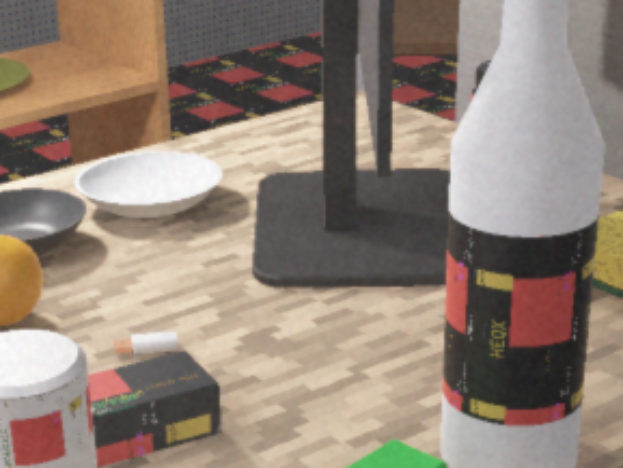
Which is closer: pixel x=46, y=458, pixel x=330, y=87? Reply in plain English.
Pixel x=46, y=458 is the nearer one.
is pixel x=289, y=199 behind pixel x=65, y=404 depth-wise
Write 1 for yes and 0 for no.
1
Which is nearer to the camera, would you say: pixel x=365, y=262 or pixel x=559, y=303? Reply in plain English.
Going with pixel x=559, y=303.
How much distance lies between pixel x=289, y=199 and pixel x=330, y=87, point to point? Reply in plain English.
13.9 centimeters or so.
What's the camera depth reading for pixel x=54, y=246? Reply in plain English.
That's 105.0 centimeters.
Please give distance of pixel x=46, y=458 from pixel x=54, y=246. Reply in plain English.
Around 43.2 centimeters.
how far pixel x=559, y=303 from pixel x=65, y=404
Reply in plain English.
Roughly 26.0 centimeters.
